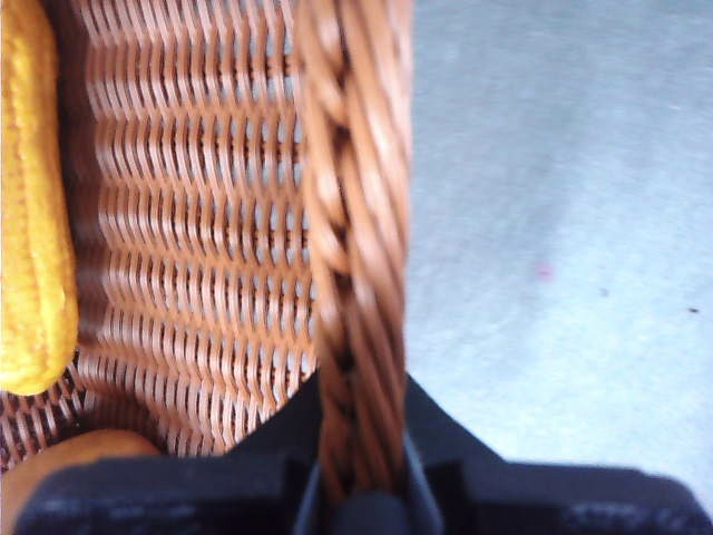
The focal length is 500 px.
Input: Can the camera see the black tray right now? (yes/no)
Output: No
